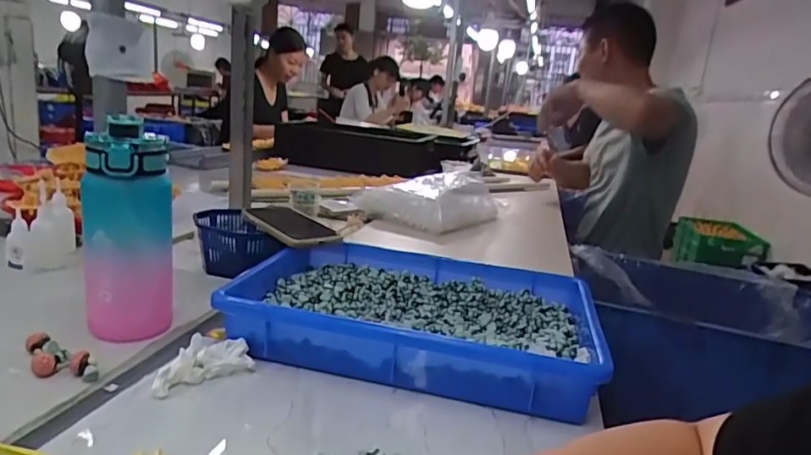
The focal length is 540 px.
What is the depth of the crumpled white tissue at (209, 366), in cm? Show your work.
Edges: (151, 391), (253, 360)
True size ~ 9.7 cm
Apparent size = sqrt((253 - 151)**2 + (391 - 360)**2) = 107 px
Depth = focal length * true size / apparent size = 540 * 9.7 / 107 = 49.0 cm
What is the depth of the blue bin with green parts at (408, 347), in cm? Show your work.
Edges: (213, 292), (611, 373)
True size ~ 45.0 cm
Apparent size = sqrt((611 - 213)**2 + (373 - 292)**2) = 406 px
Depth = focal length * true size / apparent size = 540 * 45.0 / 406 = 59.9 cm
